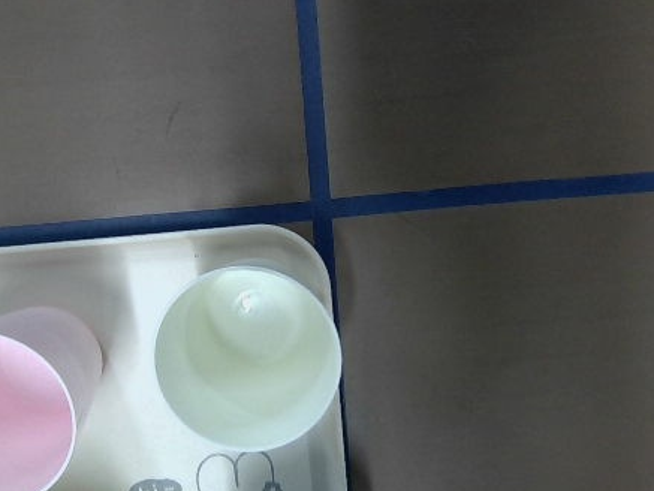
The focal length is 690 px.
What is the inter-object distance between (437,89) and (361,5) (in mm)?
54

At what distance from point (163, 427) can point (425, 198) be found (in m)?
0.182

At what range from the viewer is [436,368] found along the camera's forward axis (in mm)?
368

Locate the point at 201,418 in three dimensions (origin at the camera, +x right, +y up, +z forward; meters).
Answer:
(-0.054, -0.075, 0.295)

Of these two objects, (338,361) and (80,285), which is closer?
(338,361)

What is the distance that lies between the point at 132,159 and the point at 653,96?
0.260 meters

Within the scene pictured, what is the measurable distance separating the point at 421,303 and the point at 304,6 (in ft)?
0.517

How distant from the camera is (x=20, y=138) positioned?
0.338 metres

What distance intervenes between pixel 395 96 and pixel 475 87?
1.55 inches

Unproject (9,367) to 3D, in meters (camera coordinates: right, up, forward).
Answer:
(-0.161, -0.062, 0.345)

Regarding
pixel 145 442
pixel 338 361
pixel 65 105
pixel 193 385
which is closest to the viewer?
pixel 338 361

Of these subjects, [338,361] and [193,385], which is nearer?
[338,361]

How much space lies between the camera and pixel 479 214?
35.7 cm

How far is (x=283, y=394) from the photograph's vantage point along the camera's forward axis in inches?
12.93

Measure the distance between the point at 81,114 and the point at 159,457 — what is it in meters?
0.181

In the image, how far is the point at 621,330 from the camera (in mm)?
370

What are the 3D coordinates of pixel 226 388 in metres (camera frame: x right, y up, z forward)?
(-0.048, -0.069, 0.330)

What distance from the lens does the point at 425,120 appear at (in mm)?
349

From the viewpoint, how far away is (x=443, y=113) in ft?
1.144

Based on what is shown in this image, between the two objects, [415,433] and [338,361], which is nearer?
[338,361]

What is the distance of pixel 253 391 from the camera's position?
33.5cm

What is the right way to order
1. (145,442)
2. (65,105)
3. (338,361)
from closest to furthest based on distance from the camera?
1. (338,361)
2. (65,105)
3. (145,442)

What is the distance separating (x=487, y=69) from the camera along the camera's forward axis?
0.347 meters
